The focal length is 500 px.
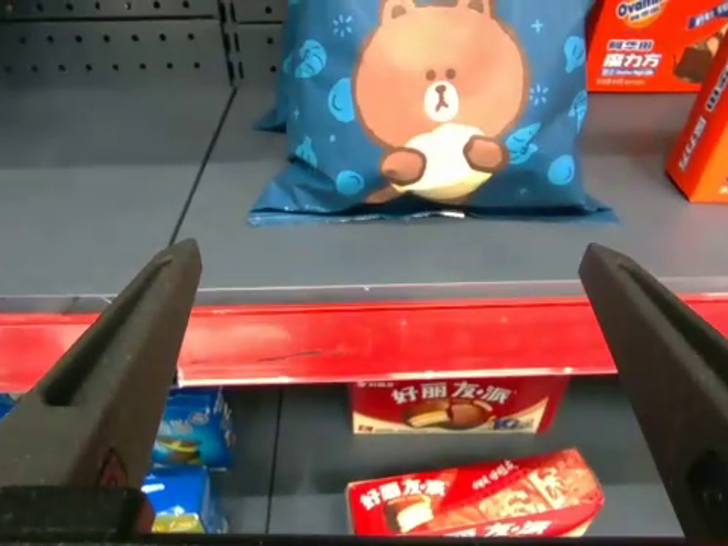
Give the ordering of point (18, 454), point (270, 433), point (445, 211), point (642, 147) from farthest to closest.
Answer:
point (270, 433) → point (642, 147) → point (445, 211) → point (18, 454)

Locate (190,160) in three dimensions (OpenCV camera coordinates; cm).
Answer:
(-12.4, -8.1, 35.2)

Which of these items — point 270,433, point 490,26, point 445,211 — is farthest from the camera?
point 270,433

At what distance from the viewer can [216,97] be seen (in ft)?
1.451

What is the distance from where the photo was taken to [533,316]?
248 millimetres

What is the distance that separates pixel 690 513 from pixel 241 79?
472mm

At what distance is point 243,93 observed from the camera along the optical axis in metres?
0.451

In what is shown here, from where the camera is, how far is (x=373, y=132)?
250 millimetres

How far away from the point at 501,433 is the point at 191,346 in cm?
50.6

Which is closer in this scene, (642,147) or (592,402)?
(642,147)

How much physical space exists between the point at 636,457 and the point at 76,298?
2.157 ft

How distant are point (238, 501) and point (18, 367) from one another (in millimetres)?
396

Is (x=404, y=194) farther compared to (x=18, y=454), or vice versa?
(x=404, y=194)

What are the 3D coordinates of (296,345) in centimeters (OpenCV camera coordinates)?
(-3.4, 3.6, 25.1)

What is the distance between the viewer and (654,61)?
42.6cm

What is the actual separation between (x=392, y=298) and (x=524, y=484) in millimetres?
341

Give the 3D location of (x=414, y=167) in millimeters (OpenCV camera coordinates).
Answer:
(26, -55, 257)

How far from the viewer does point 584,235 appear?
27.9 cm

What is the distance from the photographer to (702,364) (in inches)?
3.34

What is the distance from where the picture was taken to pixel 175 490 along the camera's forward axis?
0.467 meters

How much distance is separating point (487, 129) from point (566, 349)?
0.119 m

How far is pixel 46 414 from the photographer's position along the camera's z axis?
71 mm

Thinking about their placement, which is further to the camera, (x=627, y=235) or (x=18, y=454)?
(x=627, y=235)
